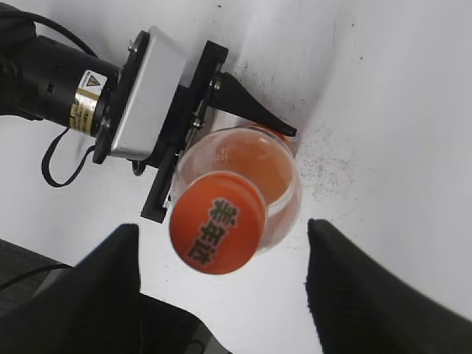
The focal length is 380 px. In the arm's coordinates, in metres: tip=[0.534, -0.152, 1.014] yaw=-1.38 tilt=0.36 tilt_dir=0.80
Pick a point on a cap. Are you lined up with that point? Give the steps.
Cap: pixel (216, 222)
Where the gripper would land: (223, 252)
Offset right in the picture ≈ -0.002 m
Offset up in the picture ≈ 0.012 m
Picture right, in the arm's axes = (cos(yaw), sin(yaw)) = (cos(-1.38), sin(-1.38)) = (0.190, -0.982)
Picture up, in the arm's axes = (-sin(yaw), cos(yaw)) = (0.982, 0.190)
Move = offset right × picture right + offset up × picture up = -0.002 × (0.190, -0.982) + 0.012 × (0.982, 0.190) = (0.011, 0.004) m
Goal = tip + move = (0.534, -0.152) + (0.011, 0.004) = (0.545, -0.148) m
Distance to move = √(0.011² + 0.004²) = 0.012 m
Lined up (within 0.02 m)? 0.012 < 0.02, so yes
